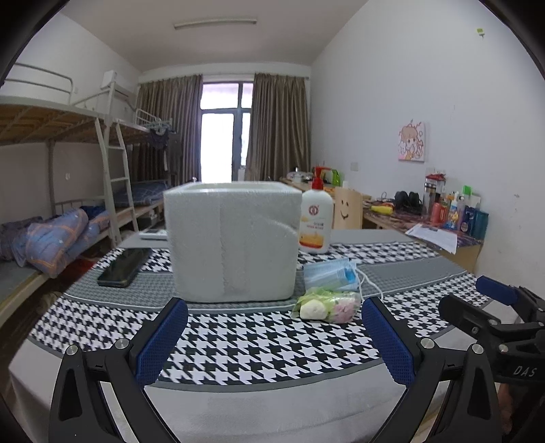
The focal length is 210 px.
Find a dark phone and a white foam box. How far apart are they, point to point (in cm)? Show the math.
Dark phone: at (122, 271), depth ≈ 32.0 cm
White foam box: at (233, 237), depth ≈ 26.0 cm
Gap in the image plane ≈ 24.7 cm
Depth gap = 32.0 - 26.0 = 6.0 cm
Total distance = √(gap in the image plane² + depth gap²) = √(24.7² + 6.0²) = 25.4 cm
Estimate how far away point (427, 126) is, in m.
0.997
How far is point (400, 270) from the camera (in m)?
0.401
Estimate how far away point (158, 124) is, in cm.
232.4
